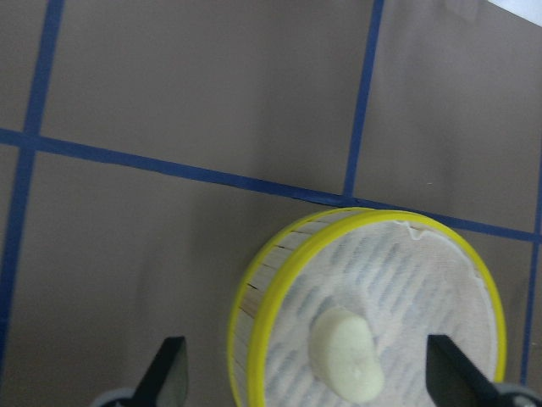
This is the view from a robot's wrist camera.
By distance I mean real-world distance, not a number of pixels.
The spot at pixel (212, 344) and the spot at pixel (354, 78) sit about 25.4 cm from each other.
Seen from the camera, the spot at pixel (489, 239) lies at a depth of 40.3 cm.
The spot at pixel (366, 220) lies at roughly 27.9 cm from the camera.
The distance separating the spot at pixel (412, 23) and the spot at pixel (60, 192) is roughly 33.7 cm.
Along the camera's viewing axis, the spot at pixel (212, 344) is 29.9 cm out.
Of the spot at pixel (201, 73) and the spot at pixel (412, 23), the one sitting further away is the spot at pixel (412, 23).
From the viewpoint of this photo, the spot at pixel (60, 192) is 26.5 cm away.
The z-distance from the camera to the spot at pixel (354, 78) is 34.8 cm.
